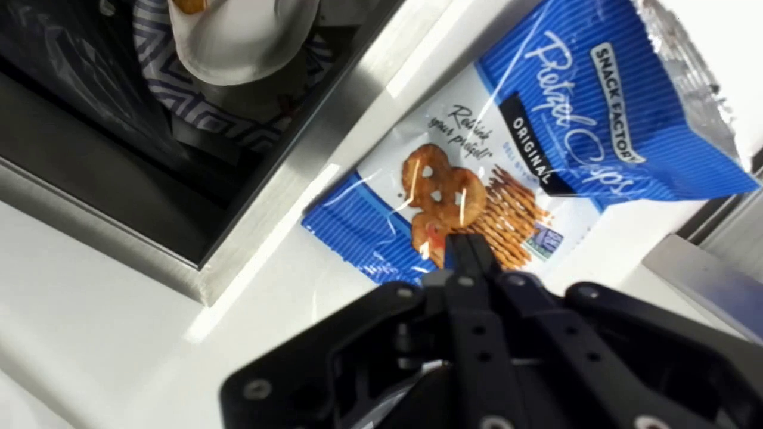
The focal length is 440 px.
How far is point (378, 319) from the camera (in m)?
0.107
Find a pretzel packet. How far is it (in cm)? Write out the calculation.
Location: (576, 126)
Opposite edges: (309, 230), (708, 71)
Size in pixels = sqrt((708 - 309)^2 + (230 - 71)^2) = 430 px
Real size: about 17.9 cm
Distance from the camera = focal length * real size / size in pixels = 440 * 17.9 / 430 = 18.3 cm
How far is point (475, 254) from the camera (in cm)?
14.8
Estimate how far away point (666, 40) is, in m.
0.162
